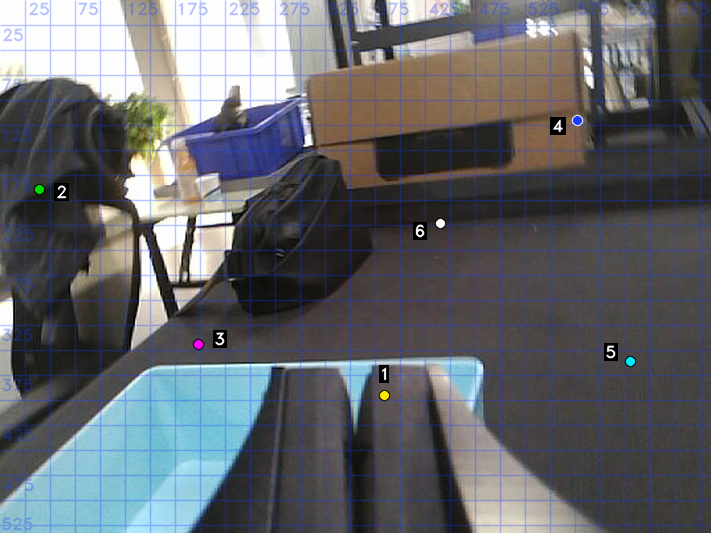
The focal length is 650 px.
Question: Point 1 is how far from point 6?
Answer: ~1.07 m

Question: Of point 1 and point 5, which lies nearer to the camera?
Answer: point 1

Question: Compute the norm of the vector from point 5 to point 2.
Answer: ~1.21 m

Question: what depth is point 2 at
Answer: ~1.37 m

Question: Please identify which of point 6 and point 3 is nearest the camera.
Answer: point 3

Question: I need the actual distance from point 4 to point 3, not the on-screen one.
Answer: ~0.70 m

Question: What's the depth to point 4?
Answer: ~1.08 m

